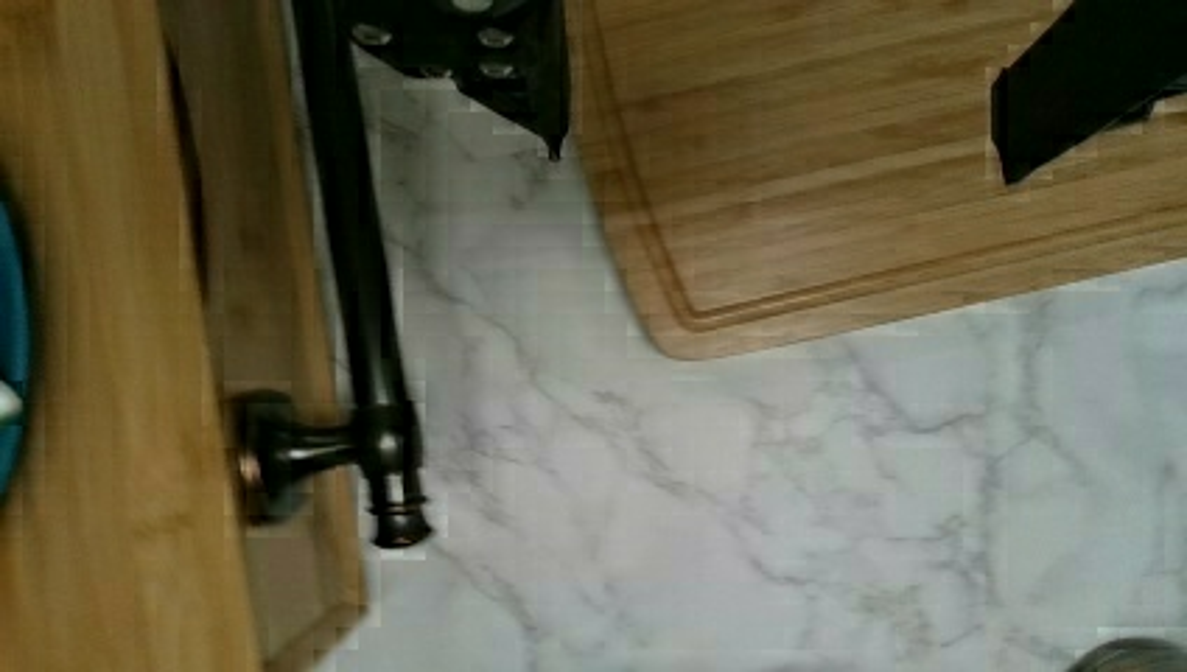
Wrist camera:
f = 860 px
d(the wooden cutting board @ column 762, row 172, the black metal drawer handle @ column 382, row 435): 212 millimetres
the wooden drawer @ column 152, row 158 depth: 308 millimetres
